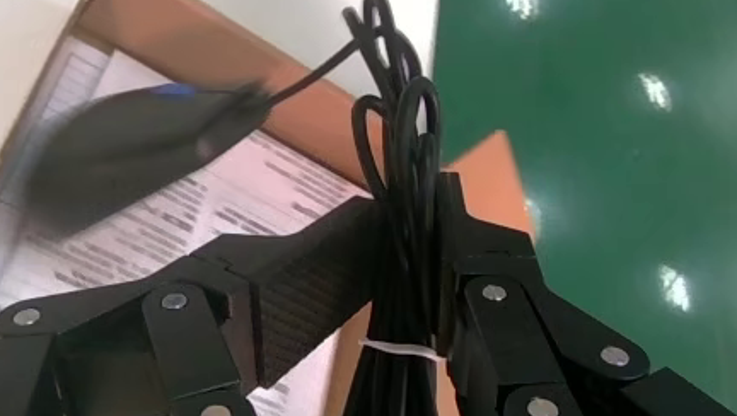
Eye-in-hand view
Q1. Verify: the point at x=340, y=234 has smaller depth from the camera than the point at x=162, y=319.
(a) No (b) Yes
A1. a

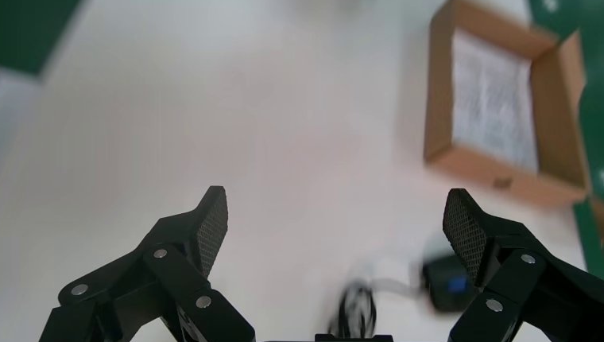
Q2. Verify: the point at x=358, y=85 has smaller depth from the camera than the point at x=259, y=242.
(a) Yes (b) No
A2. b

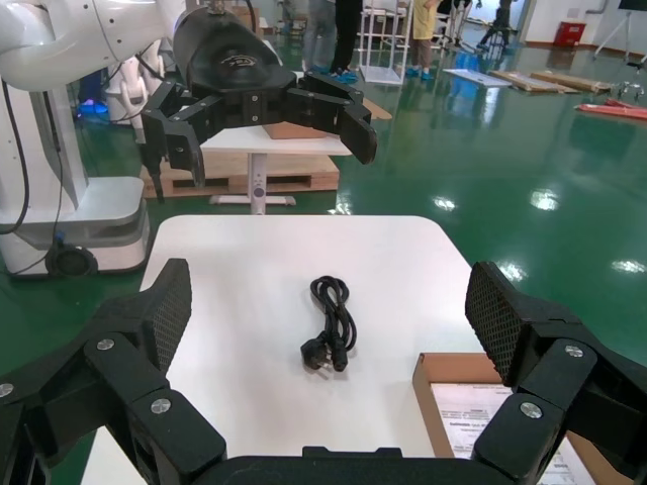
Q3. Verify: the point at x=528, y=241 has smaller depth from the camera than the point at x=55, y=293.
(a) Yes (b) No
A3. b

